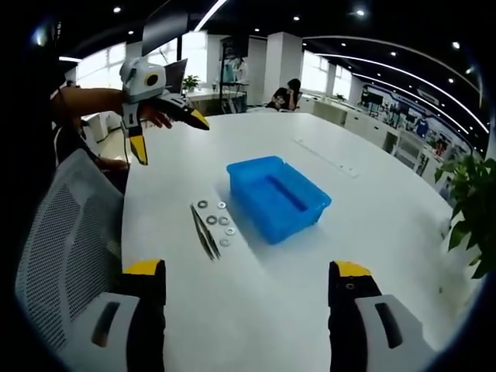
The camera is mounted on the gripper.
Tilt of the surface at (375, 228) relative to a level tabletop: 0 degrees
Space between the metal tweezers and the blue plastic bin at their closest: 0.067 m
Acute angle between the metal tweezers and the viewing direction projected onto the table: 32 degrees
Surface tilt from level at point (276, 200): 0 degrees
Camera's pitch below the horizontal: 37 degrees
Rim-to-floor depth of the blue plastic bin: 0.050 m
